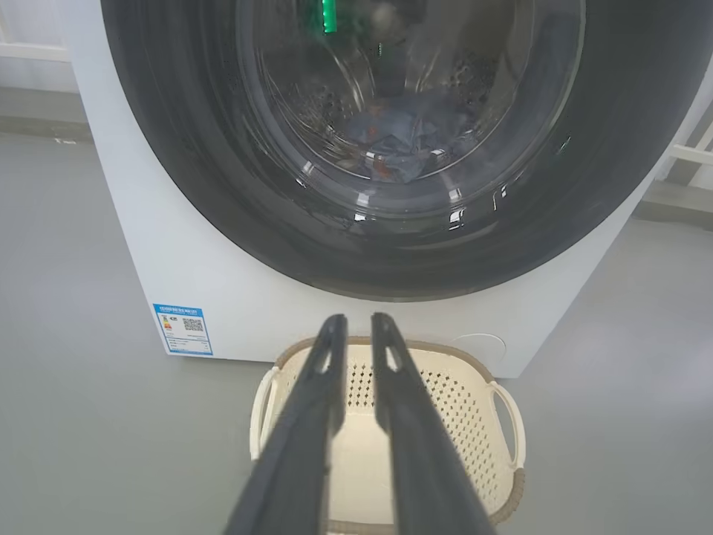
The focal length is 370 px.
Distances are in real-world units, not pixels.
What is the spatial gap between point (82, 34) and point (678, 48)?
472 millimetres

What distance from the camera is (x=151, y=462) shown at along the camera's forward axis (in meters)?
0.459

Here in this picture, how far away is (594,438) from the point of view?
537mm

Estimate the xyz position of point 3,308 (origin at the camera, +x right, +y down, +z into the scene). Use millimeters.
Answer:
(-588, 69, 603)

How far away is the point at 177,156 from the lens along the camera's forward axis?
32.4cm

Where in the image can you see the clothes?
(407,137)

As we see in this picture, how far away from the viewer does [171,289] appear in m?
0.464

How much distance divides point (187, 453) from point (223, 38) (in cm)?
47.6

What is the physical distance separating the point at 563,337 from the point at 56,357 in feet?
2.882

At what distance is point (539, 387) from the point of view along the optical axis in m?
0.603

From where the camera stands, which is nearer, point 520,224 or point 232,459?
point 520,224

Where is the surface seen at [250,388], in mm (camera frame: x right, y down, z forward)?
(-157, 181, 553)

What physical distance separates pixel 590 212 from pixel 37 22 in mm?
1183

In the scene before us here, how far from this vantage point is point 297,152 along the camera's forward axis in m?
0.369

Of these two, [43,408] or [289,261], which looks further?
[43,408]

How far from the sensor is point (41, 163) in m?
0.893

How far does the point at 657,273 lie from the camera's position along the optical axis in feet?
3.088
